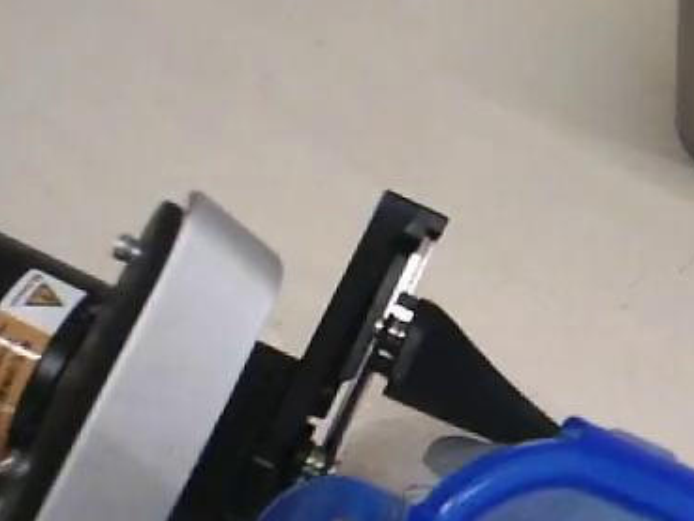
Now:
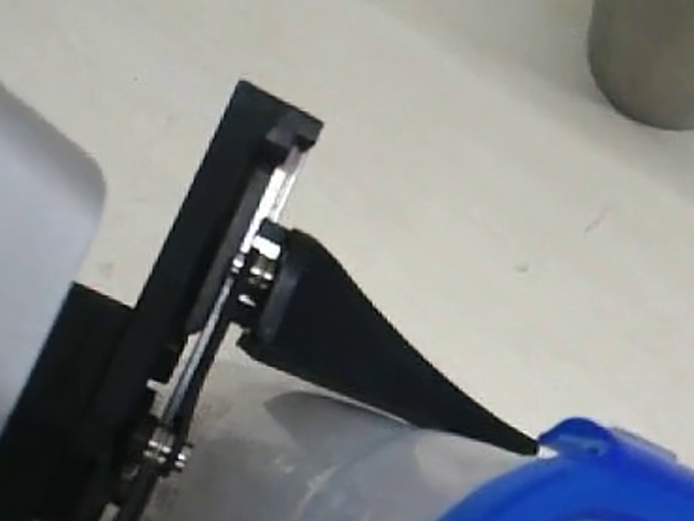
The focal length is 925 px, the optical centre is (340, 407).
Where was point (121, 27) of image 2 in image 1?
[290, 138]
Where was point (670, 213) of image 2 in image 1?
out of view
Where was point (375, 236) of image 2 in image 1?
[497, 287]
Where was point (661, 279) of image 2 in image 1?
out of view
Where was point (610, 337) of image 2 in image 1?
out of view
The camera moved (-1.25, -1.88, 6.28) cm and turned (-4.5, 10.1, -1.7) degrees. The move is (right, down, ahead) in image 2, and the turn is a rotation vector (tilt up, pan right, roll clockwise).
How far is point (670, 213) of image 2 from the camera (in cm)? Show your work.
Match in image 1: out of view, so can't triangulate
Depth by eye ≈ 29.8 cm
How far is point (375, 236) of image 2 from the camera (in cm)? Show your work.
Match in image 1: (497, 287)
Lens distortion: small
With the camera's turn undone = (497, 287) rotated by (4.5, -10.1, 1.7) degrees = (338, 217)
Disparity in x = 338 - 375 = -37 px
Pixels from centre = 338 - 340 = -2 px
Depth = (focal length * move right - pixels from centre * move ahead) / disparity = (925 * (-1.25) - (-2) * 6.28) / (-37) = (-1156.25 - (-12.56)) / (-37) = -1143.69 / (-37) = 30.9 cm
